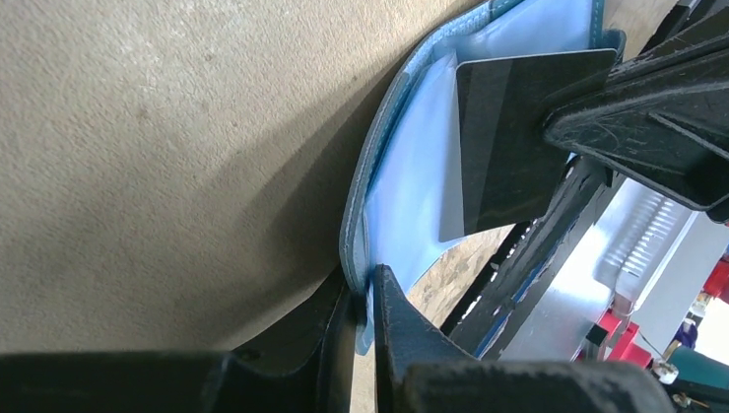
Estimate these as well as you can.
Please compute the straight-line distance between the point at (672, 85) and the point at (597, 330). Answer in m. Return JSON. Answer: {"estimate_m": 0.661}
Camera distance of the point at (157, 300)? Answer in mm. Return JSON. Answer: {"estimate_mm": 108}
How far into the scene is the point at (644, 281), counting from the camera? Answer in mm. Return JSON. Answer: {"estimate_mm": 591}
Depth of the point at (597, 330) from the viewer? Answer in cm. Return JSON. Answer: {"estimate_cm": 67.6}
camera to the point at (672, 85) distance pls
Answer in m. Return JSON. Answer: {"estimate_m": 0.131}
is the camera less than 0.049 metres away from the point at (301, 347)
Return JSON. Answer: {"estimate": false}
